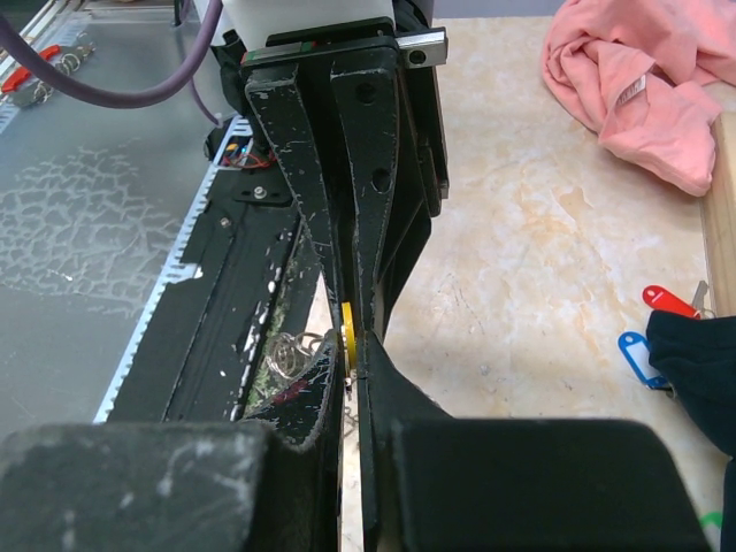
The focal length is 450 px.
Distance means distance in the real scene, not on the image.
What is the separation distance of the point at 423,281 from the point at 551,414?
159mm

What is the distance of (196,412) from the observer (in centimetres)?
39.1

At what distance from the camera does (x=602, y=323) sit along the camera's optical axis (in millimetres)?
387

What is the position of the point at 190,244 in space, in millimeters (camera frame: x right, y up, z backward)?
(-190, 38, -481)

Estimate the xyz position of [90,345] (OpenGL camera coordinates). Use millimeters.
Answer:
(-270, -64, -434)

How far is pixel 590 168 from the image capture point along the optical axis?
1.547ft

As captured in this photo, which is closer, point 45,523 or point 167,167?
point 45,523

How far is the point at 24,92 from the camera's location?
2.145ft

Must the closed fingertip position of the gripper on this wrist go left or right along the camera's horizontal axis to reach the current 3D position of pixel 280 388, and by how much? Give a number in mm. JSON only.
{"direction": "left", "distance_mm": 77}

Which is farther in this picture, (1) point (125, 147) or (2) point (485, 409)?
(1) point (125, 147)

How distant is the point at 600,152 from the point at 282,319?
1.245ft

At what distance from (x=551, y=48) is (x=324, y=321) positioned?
0.406m

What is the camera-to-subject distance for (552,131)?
50.4 cm

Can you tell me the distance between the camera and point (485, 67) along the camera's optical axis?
22.56 inches

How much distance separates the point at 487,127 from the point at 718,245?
25.9 cm

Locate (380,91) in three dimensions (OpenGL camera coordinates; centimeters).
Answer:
(0.4, 6.3, -15.1)

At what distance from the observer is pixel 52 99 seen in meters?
0.647

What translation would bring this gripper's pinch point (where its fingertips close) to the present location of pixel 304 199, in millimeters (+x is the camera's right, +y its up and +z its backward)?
(-22, 53, -34)

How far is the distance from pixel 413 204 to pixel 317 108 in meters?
0.059

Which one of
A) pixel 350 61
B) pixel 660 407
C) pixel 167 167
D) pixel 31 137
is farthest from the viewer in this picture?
pixel 31 137

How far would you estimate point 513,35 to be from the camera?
599mm

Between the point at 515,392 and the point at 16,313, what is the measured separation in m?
0.499

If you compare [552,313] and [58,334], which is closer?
[552,313]

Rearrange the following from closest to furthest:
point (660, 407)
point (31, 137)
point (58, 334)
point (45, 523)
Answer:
point (45, 523) < point (660, 407) < point (58, 334) < point (31, 137)

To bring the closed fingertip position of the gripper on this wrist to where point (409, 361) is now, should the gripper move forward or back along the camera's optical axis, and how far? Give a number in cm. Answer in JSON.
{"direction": "forward", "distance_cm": 24.3}

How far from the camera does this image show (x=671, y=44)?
0.479 m

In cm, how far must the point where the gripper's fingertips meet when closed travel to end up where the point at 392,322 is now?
26.6
